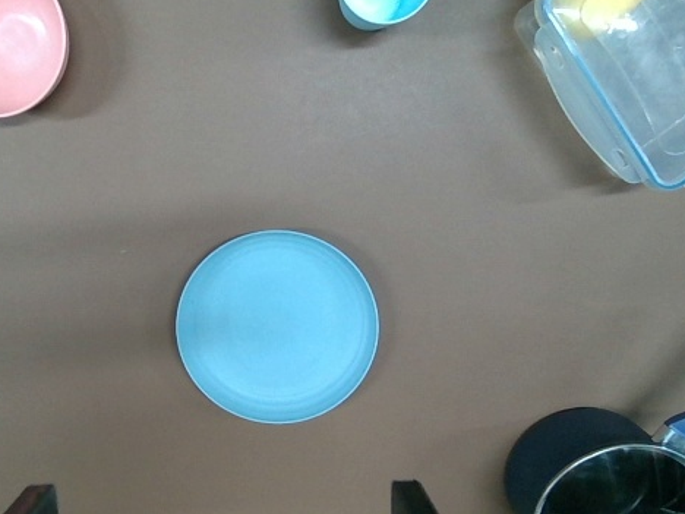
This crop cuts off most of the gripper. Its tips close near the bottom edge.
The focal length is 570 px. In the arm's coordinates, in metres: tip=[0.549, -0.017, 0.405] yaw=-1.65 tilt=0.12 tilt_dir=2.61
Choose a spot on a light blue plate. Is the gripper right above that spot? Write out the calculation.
Light blue plate: at (278, 309)
Spot straight below the gripper: (271, 250)
Gap right in the image: about 0.008 m
Gap up in the image: about -0.061 m
Image right, in the arm's axes = (cos(yaw), sin(yaw)) = (cos(-1.65), sin(-1.65)) = (-0.079, -0.997)
Image up, in the arm's axes = (-sin(yaw), cos(yaw)) = (0.997, -0.079)
Move = gap right * image right + gap up * image up = 0.008 * (-0.079, -0.997) + (-0.061) * (0.997, -0.079) = (-0.061, -0.003) m
Goal = tip + move = (0.549, -0.017) + (-0.061, -0.003) = (0.488, -0.020) m
Distance to move = sqrt((-0.061)^2 + (-0.003)^2) = 0.061 m
Lined up (within 0.02 m)? 0.061 >= 0.02, so no
